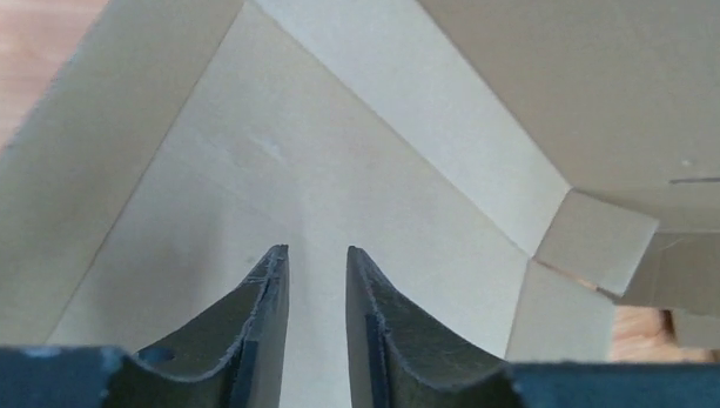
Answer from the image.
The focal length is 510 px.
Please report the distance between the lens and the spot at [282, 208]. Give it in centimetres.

The spot at [282, 208] sits about 22.7 centimeters away.

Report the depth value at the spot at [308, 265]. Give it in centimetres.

23.7 centimeters from the camera.

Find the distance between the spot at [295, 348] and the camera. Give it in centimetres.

I'd estimate 23.4 centimeters.

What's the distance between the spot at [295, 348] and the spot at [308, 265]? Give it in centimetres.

3.9 centimeters or so.

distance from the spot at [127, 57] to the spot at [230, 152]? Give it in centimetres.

Straight line: 6.2 centimeters.

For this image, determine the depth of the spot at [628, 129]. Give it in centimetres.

29.6 centimeters or so.

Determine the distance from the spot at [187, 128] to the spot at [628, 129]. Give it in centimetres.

About 24.1 centimeters, straight-line.

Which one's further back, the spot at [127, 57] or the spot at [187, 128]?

The spot at [187, 128], by depth.

